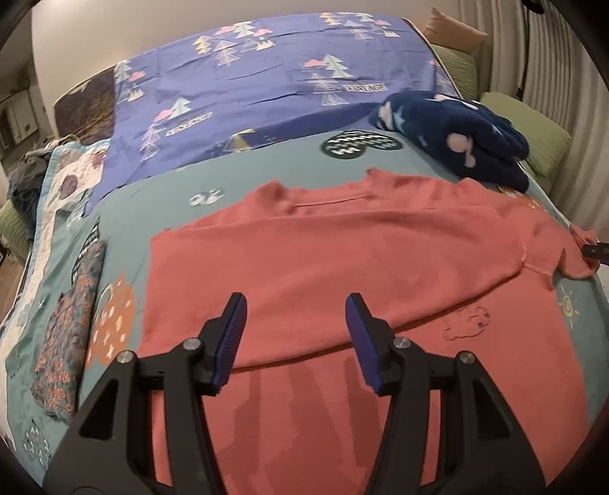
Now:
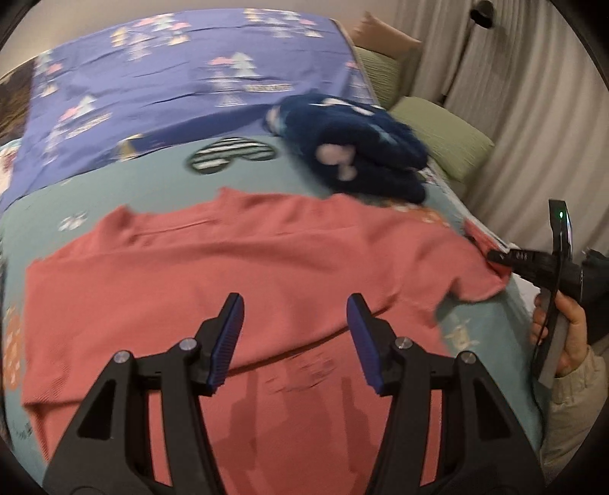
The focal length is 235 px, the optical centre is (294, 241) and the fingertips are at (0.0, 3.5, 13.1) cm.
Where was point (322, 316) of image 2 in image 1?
[476, 276]
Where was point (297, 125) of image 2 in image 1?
[418, 118]
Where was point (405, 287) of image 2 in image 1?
[529, 257]
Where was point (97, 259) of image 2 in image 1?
[255, 225]
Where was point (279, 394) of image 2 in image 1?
[455, 341]
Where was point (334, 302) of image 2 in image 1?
[483, 265]
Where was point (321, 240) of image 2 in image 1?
[466, 214]
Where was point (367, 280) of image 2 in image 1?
[503, 249]
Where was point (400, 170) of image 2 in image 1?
[505, 160]
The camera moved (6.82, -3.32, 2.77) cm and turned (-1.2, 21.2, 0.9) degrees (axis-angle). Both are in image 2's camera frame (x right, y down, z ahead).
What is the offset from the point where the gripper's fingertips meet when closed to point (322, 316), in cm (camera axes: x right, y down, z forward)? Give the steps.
Same point in image 1: (476, 276)
Lens distortion: significant, but it mostly cancels in the depth
Corrected for the turn = (476, 276) rotated by (1.2, -21.2, -0.9) degrees = (364, 264)
Disparity in y = 264 - 316 = -52 px
Pixels from centre = 264 - 241 = 23 px
Depth = (focal length * move down - pixels from centre * move ahead) / disparity = (235 * (-3.32) - 23 * 2.77) / (-52) = (-780.2 - 63.71) / (-52) = -843.91 / (-52) = 16.2 cm
Right of the camera ≈ 2.0 cm
Down from the camera ≈ 5.4 cm
From the fingertips = (right, down, depth) - fingertips = (2.0, 5.4, 16.2) - (0.0, 3.5, 13.1) = (2.0, 1.9, 3.1) cm
Between the fingers? no
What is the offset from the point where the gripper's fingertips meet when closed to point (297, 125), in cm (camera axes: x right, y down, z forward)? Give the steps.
Same point in image 1: (418, 118)
Lens distortion: too large to triangulate
Estimated depth ≈ 29.5 cm
Right of the camera ≈ 0.4 cm
Down from the camera ≈ -15.9 cm
From the fingertips = (right, down, depth) - fingertips = (0.4, -15.9, 29.5) - (0.0, 3.5, 13.1) = (0.4, -19.4, 16.4) cm
Between the fingers? no
